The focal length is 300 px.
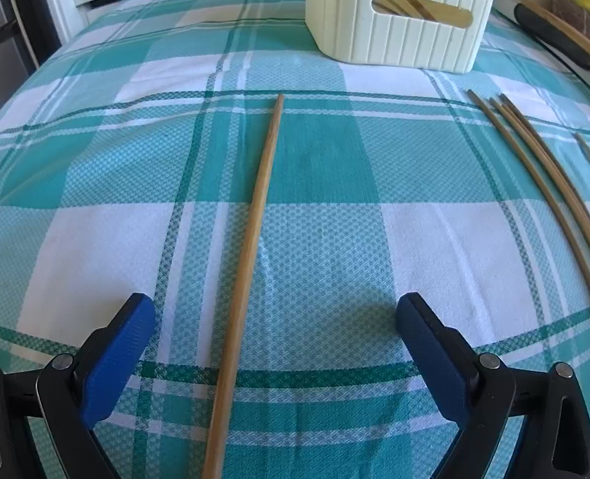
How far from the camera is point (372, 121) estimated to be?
6.95 inches

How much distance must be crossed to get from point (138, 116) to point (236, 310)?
0.492 ft

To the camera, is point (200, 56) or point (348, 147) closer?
point (348, 147)

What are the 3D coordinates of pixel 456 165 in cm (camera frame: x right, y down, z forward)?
(9.6, -4.1, 15.8)

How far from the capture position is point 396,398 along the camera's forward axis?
3.81 inches

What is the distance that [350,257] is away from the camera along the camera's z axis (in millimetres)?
127

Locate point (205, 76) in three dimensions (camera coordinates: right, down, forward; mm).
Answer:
(-67, -123, 200)

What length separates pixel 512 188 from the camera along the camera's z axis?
0.498 feet

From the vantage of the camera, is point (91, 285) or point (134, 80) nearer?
point (91, 285)

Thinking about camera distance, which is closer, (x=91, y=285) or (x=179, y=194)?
(x=91, y=285)

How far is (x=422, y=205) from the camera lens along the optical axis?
142mm

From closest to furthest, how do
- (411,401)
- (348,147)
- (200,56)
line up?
1. (411,401)
2. (348,147)
3. (200,56)

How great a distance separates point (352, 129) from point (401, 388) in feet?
0.461

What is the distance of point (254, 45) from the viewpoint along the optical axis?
0.230 m

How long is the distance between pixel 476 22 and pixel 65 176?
33.7 centimetres

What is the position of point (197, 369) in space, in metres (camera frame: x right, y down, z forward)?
(-0.035, 0.048, 0.100)

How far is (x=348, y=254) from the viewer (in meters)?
0.128

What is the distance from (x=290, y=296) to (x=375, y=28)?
8.18 inches

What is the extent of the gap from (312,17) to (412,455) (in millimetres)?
319

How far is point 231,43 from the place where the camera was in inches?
9.22

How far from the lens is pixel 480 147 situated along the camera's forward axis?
16.9 cm

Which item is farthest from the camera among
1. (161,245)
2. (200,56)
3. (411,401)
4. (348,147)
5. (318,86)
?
(200,56)

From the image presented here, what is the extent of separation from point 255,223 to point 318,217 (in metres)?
0.028
